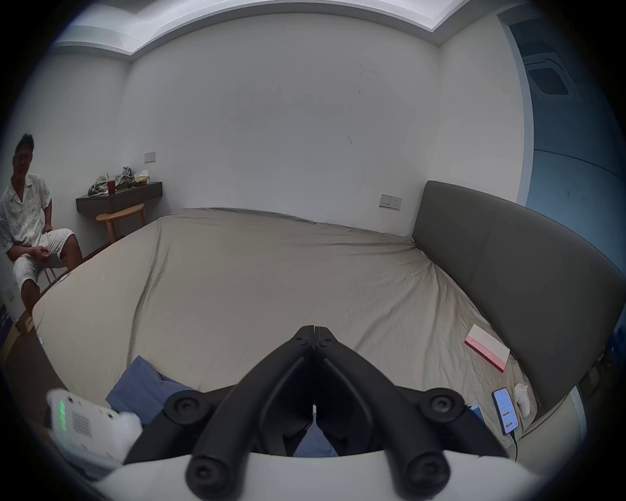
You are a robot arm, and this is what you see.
Query: Tell me if the spot at (388, 176) is farther away than the spot at (349, 254). (yes/no)
Result: Yes.
Query: Between the spot at (417, 350) and the spot at (425, 209), which is further from where the shot was taken?
Result: The spot at (425, 209).
Query: Quick sanity check: the spot at (317, 128) more than 100 in out from the camera? (yes/no)
Result: No.
Query: What's the distance from my viewpoint to the spot at (392, 137)? A rough figure will do.
Result: About 44 in.
Query: Determine whether the spot at (213, 181) is positioned at a distance of less than 100 in from the camera. (yes/no)
Result: Yes.
